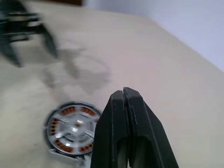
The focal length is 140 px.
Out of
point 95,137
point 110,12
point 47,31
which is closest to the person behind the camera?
point 95,137

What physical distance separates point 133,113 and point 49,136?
0.165 meters

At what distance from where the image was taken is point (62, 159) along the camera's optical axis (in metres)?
0.184

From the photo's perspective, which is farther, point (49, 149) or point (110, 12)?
point (110, 12)

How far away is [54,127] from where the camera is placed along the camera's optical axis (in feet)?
0.655

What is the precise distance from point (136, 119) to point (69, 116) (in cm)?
17.3

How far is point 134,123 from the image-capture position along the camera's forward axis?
0.206 ft

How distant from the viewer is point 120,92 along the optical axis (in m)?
0.088

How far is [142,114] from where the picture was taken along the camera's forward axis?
0.066 metres

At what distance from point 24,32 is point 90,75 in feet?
0.520

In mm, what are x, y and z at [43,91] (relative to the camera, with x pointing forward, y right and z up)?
(274, -134, -15)

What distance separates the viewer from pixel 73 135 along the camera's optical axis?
198 millimetres

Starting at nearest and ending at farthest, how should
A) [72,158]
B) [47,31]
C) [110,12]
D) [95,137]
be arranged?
[95,137]
[72,158]
[47,31]
[110,12]

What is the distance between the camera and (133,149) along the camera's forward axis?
0.063m

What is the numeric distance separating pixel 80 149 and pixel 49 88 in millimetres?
149

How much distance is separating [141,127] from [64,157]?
16.2 centimetres

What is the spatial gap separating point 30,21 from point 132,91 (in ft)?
0.821

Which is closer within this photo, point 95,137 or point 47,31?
point 95,137

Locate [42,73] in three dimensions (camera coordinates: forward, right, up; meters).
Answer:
(0.307, -0.152, 0.024)

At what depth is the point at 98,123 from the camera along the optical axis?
6.5cm

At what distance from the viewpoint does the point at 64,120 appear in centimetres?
20.9

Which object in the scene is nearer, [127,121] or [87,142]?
[127,121]

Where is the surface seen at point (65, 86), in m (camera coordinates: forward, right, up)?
(0.294, -0.095, -0.007)
